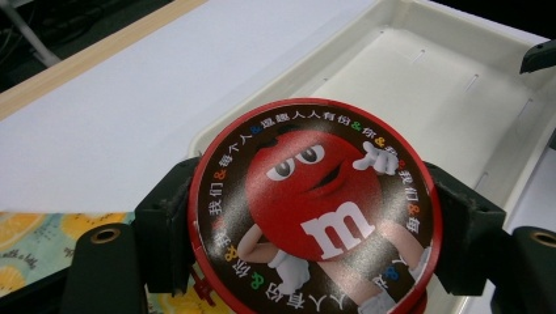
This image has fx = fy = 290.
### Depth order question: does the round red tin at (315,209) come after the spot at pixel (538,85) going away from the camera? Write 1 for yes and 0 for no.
0

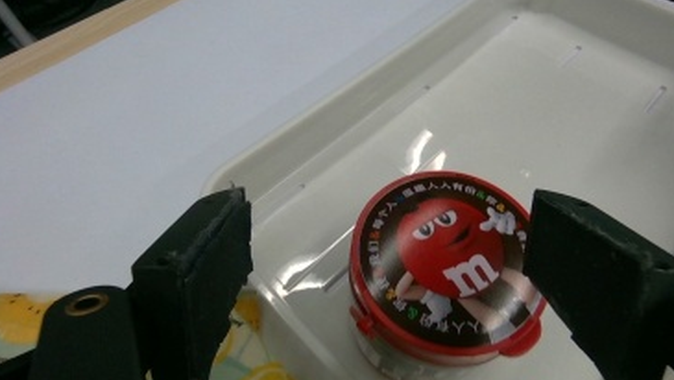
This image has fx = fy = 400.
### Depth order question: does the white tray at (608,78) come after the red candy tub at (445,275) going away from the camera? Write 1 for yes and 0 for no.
1

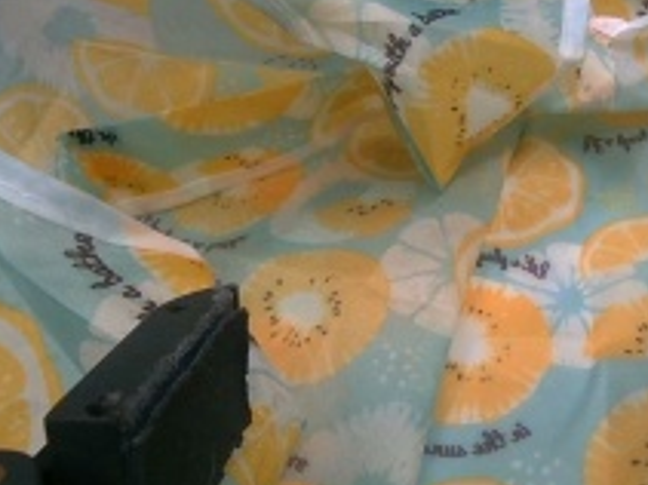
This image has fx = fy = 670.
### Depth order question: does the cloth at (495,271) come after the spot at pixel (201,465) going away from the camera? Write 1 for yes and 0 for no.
1

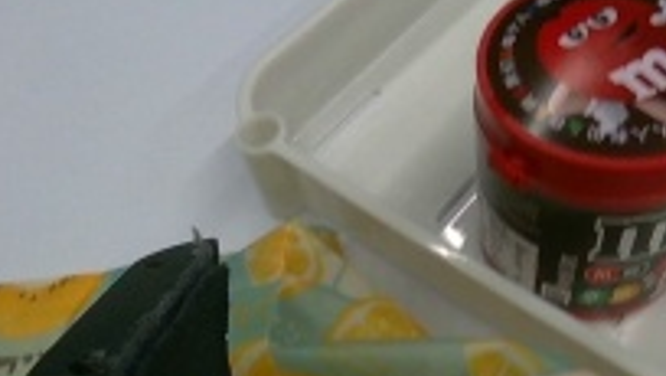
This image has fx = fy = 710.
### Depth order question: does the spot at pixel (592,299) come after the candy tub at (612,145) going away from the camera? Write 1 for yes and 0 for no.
1

